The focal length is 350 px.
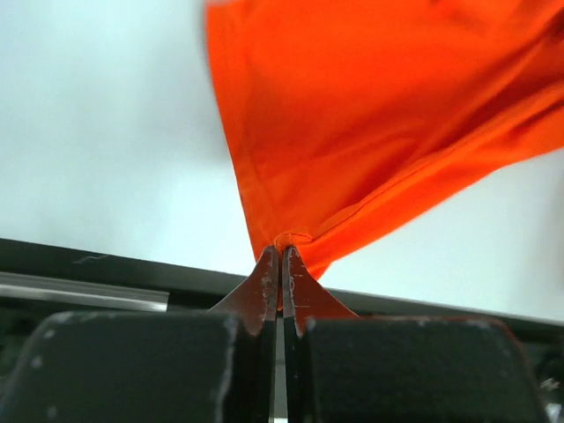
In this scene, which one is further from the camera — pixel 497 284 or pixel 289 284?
pixel 497 284

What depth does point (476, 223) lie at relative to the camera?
0.358 metres

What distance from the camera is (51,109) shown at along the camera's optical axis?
25.2cm

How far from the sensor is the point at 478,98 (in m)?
0.302

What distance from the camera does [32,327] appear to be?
0.288 meters

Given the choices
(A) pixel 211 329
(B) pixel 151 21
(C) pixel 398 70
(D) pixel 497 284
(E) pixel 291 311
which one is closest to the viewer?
(A) pixel 211 329

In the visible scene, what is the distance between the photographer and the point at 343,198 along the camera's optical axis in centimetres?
29.9

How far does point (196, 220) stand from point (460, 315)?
313 millimetres

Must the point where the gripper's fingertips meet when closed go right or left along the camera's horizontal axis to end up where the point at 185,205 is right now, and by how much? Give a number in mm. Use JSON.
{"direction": "left", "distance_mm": 79}

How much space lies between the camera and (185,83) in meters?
0.266

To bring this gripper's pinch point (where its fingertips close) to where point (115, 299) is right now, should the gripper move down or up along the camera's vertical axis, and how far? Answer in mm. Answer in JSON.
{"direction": "down", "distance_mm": 57}

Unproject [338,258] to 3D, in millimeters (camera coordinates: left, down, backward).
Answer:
(-55, 44, -329)

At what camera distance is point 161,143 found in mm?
273

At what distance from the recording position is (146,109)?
0.264 metres

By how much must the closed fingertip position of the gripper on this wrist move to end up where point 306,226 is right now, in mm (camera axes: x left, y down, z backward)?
(-23, -6, -148)

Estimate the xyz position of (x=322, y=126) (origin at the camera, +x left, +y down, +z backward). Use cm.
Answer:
(-3.4, -7.2, -28.7)

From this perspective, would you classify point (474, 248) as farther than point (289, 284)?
Yes

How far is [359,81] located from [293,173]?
3.67 inches

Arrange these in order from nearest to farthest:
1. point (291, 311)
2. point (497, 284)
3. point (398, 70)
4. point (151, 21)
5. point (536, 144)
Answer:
point (291, 311) → point (151, 21) → point (398, 70) → point (536, 144) → point (497, 284)

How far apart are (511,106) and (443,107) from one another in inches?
2.68

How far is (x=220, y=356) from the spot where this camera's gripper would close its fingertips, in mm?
117

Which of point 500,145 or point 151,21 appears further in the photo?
point 500,145

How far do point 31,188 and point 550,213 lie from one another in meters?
0.505

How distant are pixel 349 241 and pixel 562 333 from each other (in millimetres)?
345

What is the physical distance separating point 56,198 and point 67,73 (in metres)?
0.094

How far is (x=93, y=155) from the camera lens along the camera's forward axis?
26.5 cm

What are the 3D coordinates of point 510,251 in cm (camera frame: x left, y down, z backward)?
(-25.6, 4.4, -37.8)
